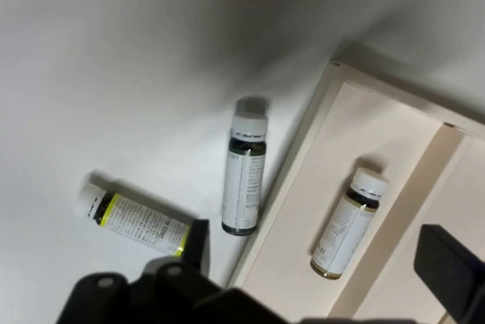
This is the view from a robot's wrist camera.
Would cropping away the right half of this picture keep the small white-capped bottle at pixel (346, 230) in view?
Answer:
No.
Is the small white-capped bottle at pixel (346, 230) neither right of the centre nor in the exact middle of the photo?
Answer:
No.
